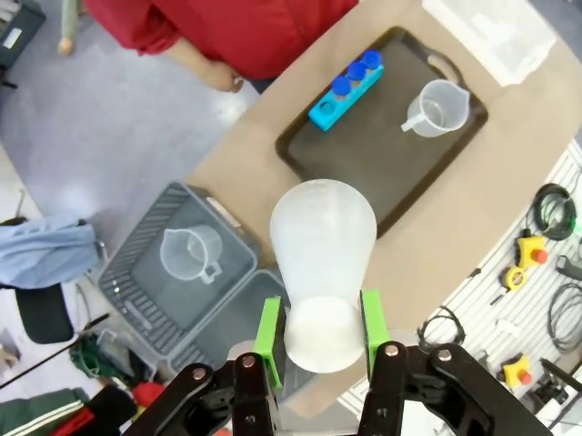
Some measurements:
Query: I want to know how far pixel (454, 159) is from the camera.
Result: That's 60.8 centimetres.
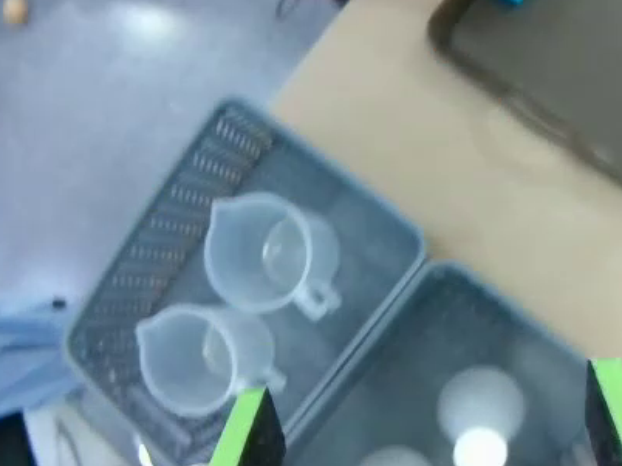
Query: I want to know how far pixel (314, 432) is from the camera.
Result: That's 51.7 centimetres.
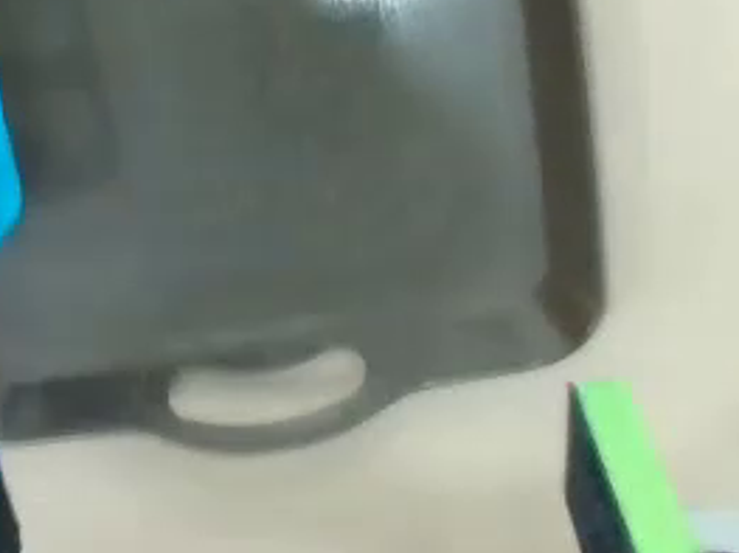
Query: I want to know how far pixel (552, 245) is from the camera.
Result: That's 42.7 centimetres.
